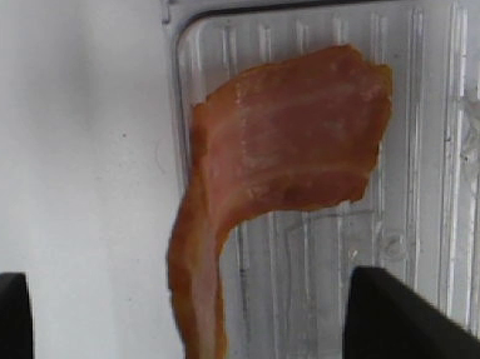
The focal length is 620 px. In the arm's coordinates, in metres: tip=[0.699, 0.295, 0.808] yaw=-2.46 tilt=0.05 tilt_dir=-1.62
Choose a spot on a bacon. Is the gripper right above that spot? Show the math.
Bacon: at (285, 138)
Where the gripper would land: (186, 313)
Offset right in the image ≈ 0.033 m
Offset up in the image ≈ 0.013 m
Image right, in the arm's axes = (cos(yaw), sin(yaw)) = (cos(-2.46), sin(-2.46)) = (-0.777, -0.630)
Image up, in the arm's axes = (-sin(yaw), cos(yaw)) = (0.630, -0.777)
Move = offset right * image right + offset up * image up = 0.033 * (-0.777, -0.630) + 0.013 * (0.630, -0.777) = (-0.017, -0.031) m
New position = tip + move = (0.699, 0.295) + (-0.017, -0.031) = (0.682, 0.264) m
Length of the move = sqrt((-0.017)^2 + (-0.031)^2) = 0.035 m
Lined up (within 0.02 m)? 0.035 >= 0.02, so no
